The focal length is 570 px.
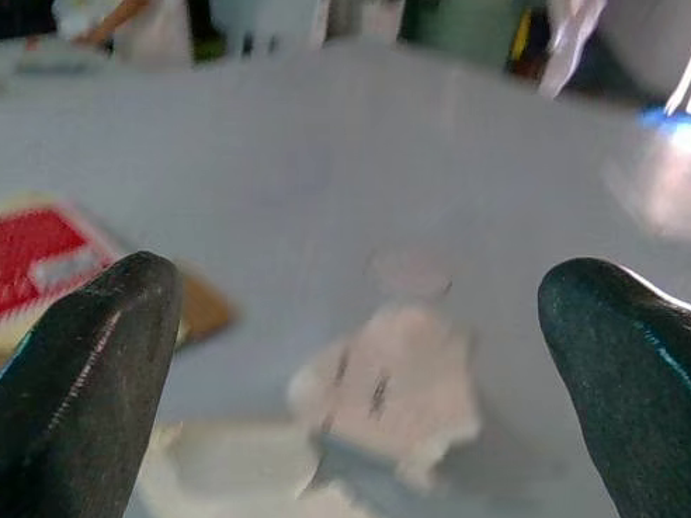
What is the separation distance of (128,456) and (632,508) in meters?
0.068

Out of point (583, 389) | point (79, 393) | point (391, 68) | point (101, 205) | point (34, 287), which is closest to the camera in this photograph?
point (79, 393)

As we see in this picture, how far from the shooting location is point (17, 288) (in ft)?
0.846

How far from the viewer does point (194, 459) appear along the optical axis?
20.5 cm

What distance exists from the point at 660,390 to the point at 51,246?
28.8 centimetres

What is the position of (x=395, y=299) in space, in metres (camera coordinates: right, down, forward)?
(0.026, 0.021, 0.307)

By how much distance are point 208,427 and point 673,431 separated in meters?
0.179

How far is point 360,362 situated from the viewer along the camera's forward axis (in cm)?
26.2

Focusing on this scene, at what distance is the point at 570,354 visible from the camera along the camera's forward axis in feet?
0.315

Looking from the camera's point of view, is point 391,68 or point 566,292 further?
point 391,68

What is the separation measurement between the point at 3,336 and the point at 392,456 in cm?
16.8

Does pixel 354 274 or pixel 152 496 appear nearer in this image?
pixel 152 496

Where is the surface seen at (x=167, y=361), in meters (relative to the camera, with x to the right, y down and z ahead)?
(-0.030, 0.017, 0.095)

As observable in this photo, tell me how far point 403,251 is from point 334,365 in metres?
0.111

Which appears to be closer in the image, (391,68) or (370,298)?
(370,298)

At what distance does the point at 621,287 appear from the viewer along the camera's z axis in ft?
0.284

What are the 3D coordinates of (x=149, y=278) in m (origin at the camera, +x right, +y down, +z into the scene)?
(-0.030, 0.003, 0.086)

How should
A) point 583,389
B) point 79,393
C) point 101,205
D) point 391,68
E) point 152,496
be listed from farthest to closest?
1. point 391,68
2. point 101,205
3. point 152,496
4. point 583,389
5. point 79,393

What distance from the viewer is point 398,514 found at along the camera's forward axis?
19.9cm

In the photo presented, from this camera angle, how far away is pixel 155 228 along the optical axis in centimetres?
33.1

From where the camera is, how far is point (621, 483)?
3.26 inches

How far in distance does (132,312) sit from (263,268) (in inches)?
9.42

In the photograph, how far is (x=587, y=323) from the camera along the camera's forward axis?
0.090 meters
